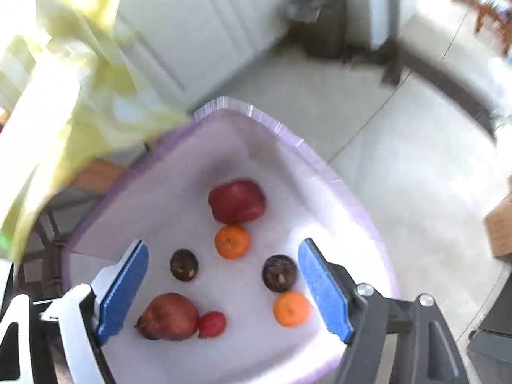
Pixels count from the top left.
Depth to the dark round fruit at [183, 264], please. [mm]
299 mm

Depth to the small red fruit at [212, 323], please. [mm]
250 mm

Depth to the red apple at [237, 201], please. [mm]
271 mm

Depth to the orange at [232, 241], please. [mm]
282 mm

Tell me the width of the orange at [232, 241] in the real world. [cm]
4.5 cm

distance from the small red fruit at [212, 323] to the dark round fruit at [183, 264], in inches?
3.5 in

